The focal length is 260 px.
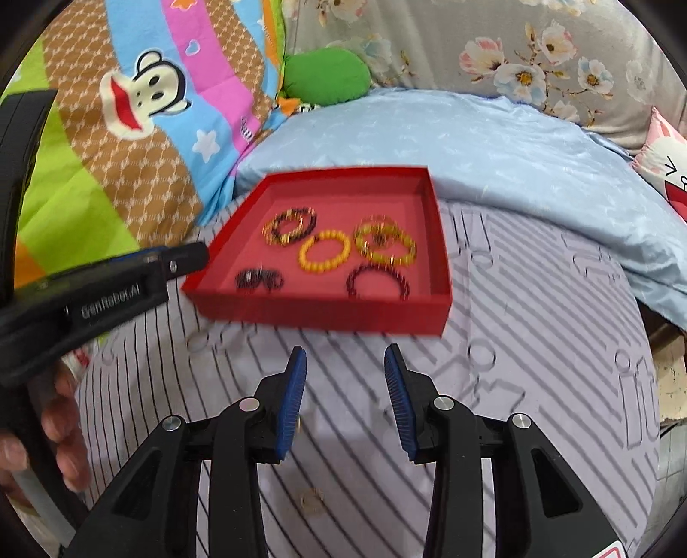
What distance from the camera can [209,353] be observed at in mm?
229

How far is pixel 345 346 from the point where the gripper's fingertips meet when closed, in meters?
0.090

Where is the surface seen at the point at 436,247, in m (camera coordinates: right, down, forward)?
(0.090, -0.041, 0.248)

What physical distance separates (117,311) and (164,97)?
0.512 meters

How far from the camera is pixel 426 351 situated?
0.673 ft

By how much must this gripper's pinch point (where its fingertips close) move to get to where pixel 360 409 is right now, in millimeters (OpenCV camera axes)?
(10, 51, 52)

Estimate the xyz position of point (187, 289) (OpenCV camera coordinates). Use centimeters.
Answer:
(-14.8, 0.0, 22.0)

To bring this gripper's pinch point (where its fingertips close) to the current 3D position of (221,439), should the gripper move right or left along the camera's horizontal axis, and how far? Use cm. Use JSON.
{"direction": "left", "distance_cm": 3.5}

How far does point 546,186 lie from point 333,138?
16.15 inches

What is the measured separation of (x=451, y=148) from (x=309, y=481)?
20.41 inches

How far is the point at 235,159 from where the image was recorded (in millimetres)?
458

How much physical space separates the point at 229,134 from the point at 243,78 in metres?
0.188

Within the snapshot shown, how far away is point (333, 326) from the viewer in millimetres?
221

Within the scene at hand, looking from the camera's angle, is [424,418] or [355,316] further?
[355,316]

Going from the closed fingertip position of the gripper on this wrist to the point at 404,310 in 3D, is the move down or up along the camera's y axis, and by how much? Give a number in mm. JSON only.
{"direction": "up", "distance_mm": 21}

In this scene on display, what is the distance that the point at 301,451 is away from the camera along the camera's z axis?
164mm

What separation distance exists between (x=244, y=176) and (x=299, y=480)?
1.627 feet

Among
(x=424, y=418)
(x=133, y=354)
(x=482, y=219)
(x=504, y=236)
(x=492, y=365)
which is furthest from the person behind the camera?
(x=482, y=219)

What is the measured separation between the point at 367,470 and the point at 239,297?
0.546 ft

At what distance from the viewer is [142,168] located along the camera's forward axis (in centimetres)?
29.4

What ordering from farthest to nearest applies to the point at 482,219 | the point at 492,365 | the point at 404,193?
the point at 404,193 → the point at 482,219 → the point at 492,365

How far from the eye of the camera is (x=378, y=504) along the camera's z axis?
0.434 feet

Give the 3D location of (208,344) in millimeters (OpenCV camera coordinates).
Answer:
(-134, 55, 236)

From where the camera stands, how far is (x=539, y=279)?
0.770 feet

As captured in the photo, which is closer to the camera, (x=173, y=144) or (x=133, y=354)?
(x=133, y=354)

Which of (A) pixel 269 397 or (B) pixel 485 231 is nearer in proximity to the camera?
(A) pixel 269 397

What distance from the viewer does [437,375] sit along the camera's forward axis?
19.0 centimetres
